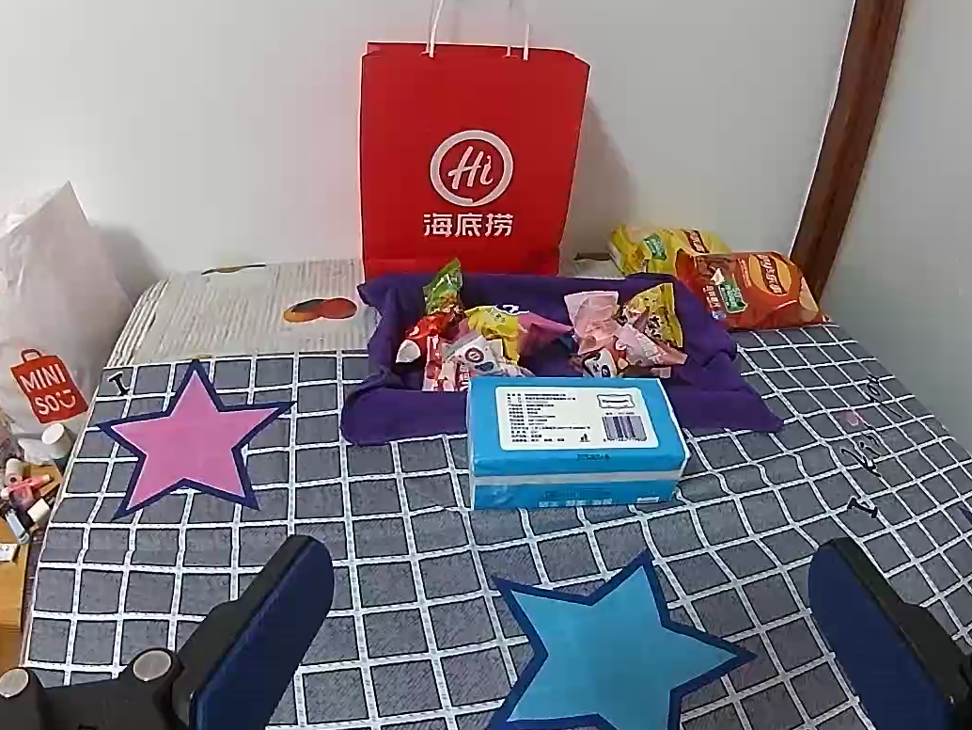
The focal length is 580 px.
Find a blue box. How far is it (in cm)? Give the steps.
Location: (546, 438)
Endpoints: (469, 442), (683, 442)
Size in pixels = 683 - 469 = 214 px
True size: about 15.5 cm
Depth = focal length * true size / size in pixels = 580 * 15.5 / 214 = 42.0 cm
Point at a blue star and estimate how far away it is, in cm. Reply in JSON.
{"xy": [609, 663], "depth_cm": 32.6}
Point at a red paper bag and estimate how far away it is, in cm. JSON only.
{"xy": [468, 133], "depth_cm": 52.7}
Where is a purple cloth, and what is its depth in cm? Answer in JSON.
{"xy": [709, 391], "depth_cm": 54.2}
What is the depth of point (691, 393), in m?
0.505
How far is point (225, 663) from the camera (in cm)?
6.8
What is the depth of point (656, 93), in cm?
68.8
